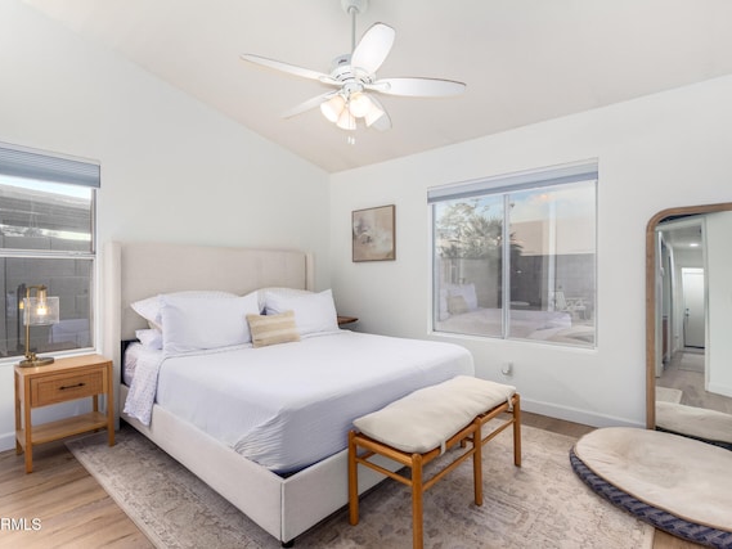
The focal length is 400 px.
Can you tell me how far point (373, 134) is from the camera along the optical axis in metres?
3.74

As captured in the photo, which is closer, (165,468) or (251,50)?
(165,468)

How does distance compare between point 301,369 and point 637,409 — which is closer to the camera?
point 301,369

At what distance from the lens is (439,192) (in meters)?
3.83

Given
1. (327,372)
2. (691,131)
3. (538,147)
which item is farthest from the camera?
(538,147)

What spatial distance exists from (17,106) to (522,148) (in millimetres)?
3640

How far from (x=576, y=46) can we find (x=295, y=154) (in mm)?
2830

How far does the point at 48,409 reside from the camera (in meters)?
2.75

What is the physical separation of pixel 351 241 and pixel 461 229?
1265 millimetres

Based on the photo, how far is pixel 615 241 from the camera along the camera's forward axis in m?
2.88

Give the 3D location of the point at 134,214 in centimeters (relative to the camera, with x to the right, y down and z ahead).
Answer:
(-185, -48, 318)

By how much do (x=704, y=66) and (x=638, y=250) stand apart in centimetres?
114

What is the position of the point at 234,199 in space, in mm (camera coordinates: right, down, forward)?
(-1270, -720, 3861)

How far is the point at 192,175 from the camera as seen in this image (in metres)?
3.54

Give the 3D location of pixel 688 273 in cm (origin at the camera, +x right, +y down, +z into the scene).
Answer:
(212, -1, 265)

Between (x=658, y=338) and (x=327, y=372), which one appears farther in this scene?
(x=658, y=338)

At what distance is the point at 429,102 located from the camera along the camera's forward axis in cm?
314

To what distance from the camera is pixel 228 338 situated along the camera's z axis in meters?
2.88

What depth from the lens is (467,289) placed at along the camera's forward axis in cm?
385

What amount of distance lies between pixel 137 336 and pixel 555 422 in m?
3.26

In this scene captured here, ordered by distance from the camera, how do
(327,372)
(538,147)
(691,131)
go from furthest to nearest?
(538,147), (691,131), (327,372)

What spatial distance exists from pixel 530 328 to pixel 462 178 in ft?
4.75

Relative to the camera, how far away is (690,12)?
6.77 feet
